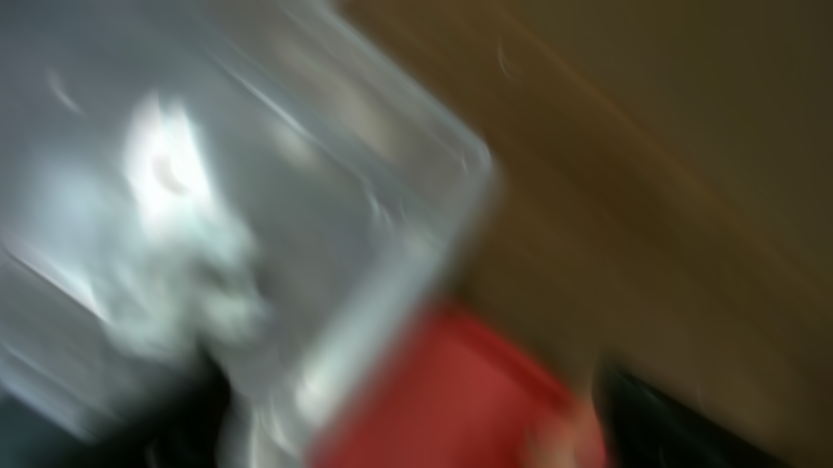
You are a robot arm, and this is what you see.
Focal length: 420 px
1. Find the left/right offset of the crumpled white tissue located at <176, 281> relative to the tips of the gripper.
Roughly 13.9 centimeters left.
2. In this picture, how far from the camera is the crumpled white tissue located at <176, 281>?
I'd estimate 24.3 centimeters.
